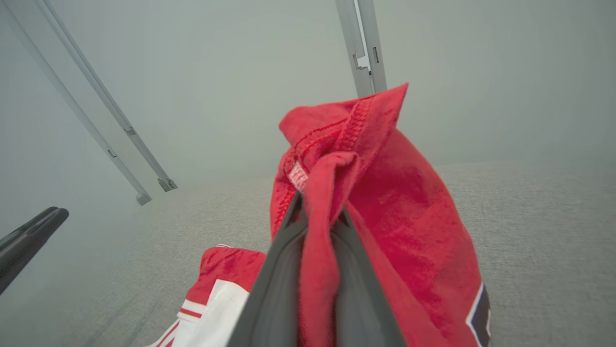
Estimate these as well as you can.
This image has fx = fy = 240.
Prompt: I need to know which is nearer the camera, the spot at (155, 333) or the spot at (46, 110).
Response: The spot at (155, 333)

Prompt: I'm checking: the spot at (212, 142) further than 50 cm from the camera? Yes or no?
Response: Yes

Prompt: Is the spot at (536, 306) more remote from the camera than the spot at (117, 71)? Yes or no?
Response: No

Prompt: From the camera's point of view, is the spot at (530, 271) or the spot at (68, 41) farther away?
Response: The spot at (68, 41)

